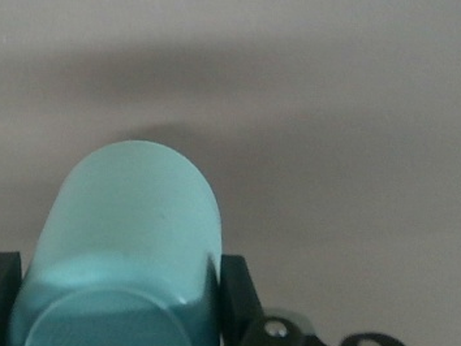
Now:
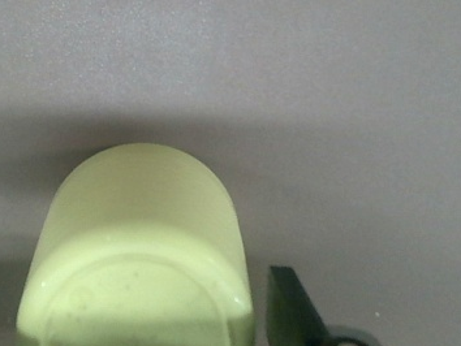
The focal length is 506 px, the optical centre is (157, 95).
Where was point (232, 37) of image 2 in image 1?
out of view
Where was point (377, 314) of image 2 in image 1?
out of view
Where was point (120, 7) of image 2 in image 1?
out of view
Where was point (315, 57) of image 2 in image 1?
out of view
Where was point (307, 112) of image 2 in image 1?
out of view
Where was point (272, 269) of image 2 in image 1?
on the gripper
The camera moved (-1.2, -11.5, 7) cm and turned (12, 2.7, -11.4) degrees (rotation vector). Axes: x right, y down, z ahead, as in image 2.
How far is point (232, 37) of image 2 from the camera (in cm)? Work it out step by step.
In image 1: out of view, so can't triangulate
Depth ≈ 19.5 cm
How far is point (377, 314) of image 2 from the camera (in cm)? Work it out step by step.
In image 1: out of view, so can't triangulate
Depth ≈ 19.8 cm
